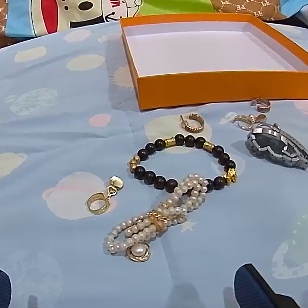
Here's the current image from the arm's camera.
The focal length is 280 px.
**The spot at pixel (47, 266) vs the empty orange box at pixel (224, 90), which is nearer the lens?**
spot at pixel (47, 266)

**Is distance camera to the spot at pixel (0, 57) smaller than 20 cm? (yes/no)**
no

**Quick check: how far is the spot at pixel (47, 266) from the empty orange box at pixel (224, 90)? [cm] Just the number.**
20.0

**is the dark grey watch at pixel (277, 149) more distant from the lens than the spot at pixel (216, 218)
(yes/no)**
yes

